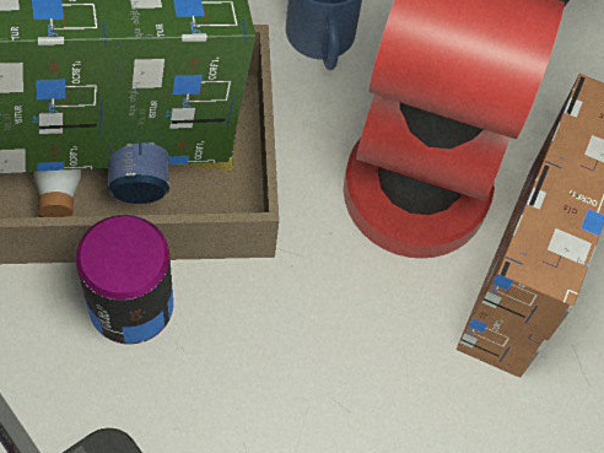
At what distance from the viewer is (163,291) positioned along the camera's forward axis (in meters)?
0.94

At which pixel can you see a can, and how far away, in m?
(125,278), 0.910 m

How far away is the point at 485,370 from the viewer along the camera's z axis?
101.4cm

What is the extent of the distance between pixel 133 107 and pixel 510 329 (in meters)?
0.35

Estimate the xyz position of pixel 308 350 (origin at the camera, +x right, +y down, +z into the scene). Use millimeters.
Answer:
(6, 108, 1011)

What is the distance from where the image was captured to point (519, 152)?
1.11m

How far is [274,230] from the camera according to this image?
99.6 cm

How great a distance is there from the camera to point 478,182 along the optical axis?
934mm

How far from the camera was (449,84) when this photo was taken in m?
0.80

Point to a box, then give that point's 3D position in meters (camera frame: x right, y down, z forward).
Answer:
(554,227), at (0.192, 0.001, 0.889)

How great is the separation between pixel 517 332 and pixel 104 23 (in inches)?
15.96

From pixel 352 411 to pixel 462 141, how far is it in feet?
0.82

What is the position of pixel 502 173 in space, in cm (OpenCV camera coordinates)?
(18.9, -5.0, 110.1)

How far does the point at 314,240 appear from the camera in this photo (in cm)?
105.8

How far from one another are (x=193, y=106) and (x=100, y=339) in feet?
0.71

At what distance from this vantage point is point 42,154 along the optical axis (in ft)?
3.21
